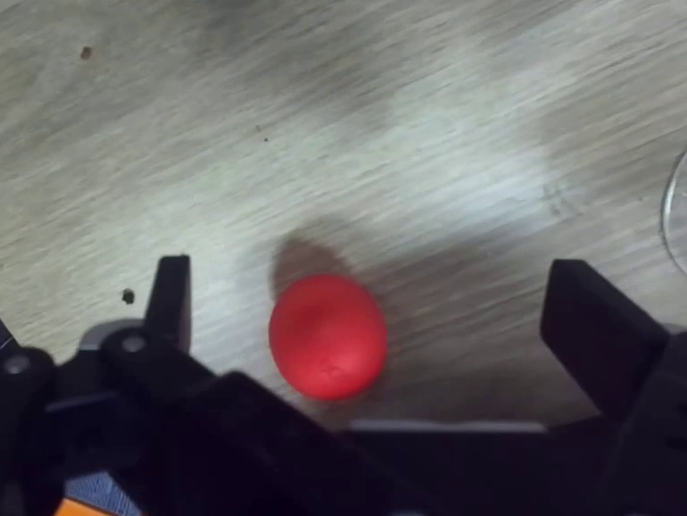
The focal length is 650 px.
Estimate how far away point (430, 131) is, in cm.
21.9
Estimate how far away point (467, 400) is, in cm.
25.7
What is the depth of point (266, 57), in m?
0.212
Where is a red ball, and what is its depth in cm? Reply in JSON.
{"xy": [327, 336], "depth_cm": 20.6}
